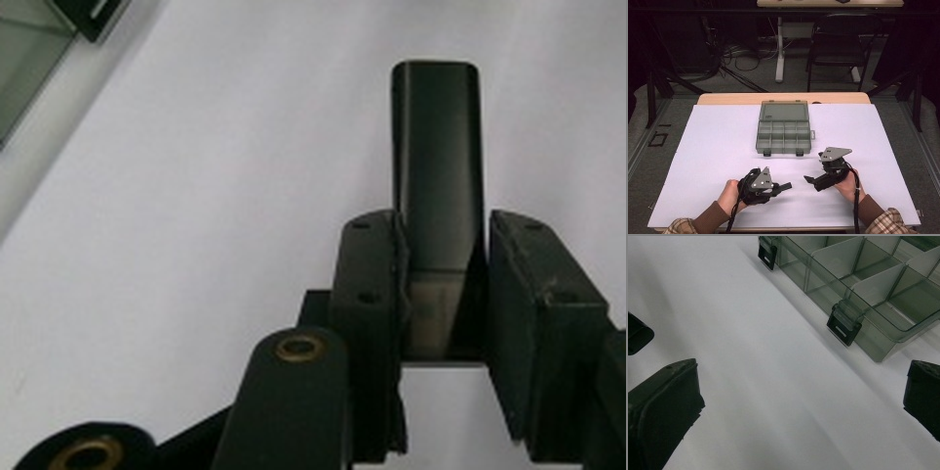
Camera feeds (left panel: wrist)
**Question:** The surface at (57, 130) or the small black rectangular bar at (436, 161): which one is nearer the camera?
**Answer:** small black rectangular bar at (436, 161)

**Question:** What depth does the camera see the surface at (431, 239) at, in centimetres? Number only.
**Answer:** 9

**Question:** How much farther off is the surface at (221, 345) than the surface at (375, 302), in centimetres? Number only.
**Answer:** 8

**Question:** Report the depth value at the surface at (122, 436). I need it in centimetres. Number only.
**Answer:** 6

**Question:** Depth estimate for the surface at (152, 404), please. I need it in centimetres. Number only.
**Answer:** 16

**Question:** Where along the depth axis is the surface at (538, 420), counting from the camera, in centimetres? Number only.
**Answer:** 7

